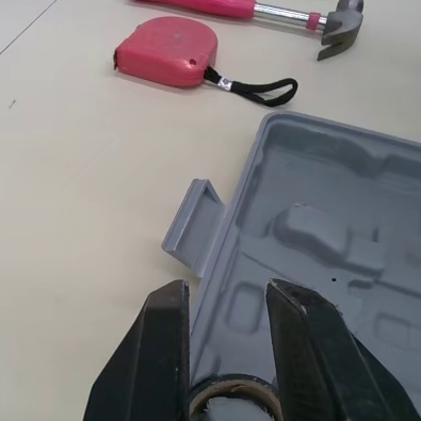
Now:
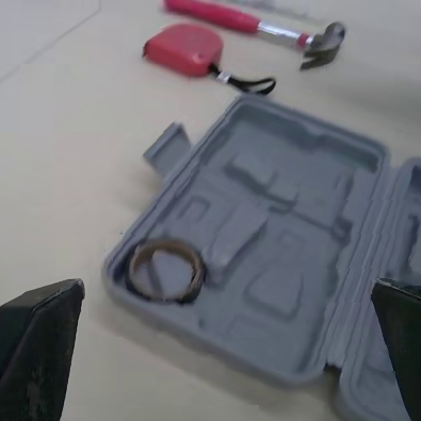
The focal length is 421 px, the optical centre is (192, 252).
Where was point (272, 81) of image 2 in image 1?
[291, 83]
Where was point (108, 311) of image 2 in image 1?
out of view
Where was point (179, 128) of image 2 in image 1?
[205, 187]
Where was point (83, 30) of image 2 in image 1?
[27, 42]
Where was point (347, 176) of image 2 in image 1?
out of view
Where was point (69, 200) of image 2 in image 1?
[56, 322]
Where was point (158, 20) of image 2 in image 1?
[122, 17]
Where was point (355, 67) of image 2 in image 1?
[384, 48]
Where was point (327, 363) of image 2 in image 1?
out of view
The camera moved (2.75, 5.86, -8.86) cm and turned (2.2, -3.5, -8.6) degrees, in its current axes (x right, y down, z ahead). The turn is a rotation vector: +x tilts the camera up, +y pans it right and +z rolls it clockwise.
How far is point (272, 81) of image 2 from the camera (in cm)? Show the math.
Same point in image 1: (291, 83)
Lens distortion: small
Without the rotation = (291, 83) rotated by (-2.2, 3.5, 8.6) degrees = (340, 117)
Disparity in x = 340 - 272 = 68 px
Pixels from centre = 340 - 192 = 148 px
Depth = (focal length · move right - pixels from centre · move ahead) / disparity = (421 · 2.75 - 148 · (-8.86)) / 68 = (1157.75 - (-1311.28)) / 68 = 2469.03 / 68 = 36.3 cm
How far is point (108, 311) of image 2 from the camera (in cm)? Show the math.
Same point in image 1: out of view, so can't triangulate
Depth ≈ 21.4 cm
